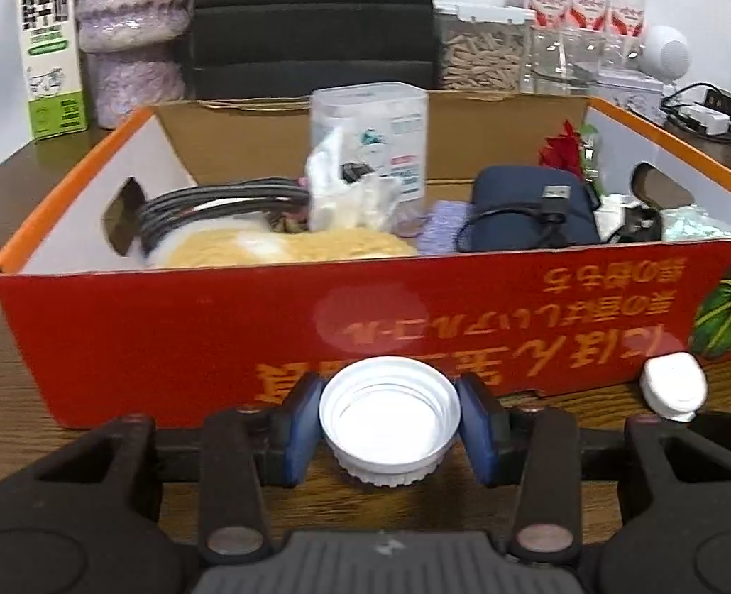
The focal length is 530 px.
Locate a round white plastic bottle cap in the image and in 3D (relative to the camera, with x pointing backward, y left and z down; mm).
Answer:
(391,431), at (-139, -7, 36)

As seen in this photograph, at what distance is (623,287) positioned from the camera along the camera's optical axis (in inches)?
6.75

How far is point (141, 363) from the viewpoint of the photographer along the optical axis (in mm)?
165

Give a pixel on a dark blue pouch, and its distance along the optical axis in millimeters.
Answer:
[531,206], 260 millimeters

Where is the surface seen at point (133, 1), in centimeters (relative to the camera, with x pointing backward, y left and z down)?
(-45.4, 24.9, -30.2)

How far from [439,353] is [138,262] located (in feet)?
0.53

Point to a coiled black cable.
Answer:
(212, 203)

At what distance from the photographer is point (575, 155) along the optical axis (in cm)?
32.1

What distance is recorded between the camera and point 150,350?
16.2 centimetres

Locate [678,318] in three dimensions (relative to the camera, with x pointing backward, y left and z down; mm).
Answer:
(-187, -125, 11)

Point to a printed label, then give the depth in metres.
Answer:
(372, 135), 0.282 metres

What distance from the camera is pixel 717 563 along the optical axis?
0.155 ft

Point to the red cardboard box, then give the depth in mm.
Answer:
(255, 341), 164 mm

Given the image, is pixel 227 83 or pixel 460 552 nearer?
pixel 460 552

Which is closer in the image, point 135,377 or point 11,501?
point 11,501

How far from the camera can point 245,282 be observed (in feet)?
0.49

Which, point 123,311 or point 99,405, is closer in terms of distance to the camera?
point 123,311

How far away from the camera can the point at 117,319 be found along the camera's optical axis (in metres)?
0.15

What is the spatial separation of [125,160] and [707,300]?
299 mm

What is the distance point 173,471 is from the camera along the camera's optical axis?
0.10 m

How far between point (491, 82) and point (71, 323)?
0.53 meters

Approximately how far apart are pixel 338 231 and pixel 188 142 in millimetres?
200
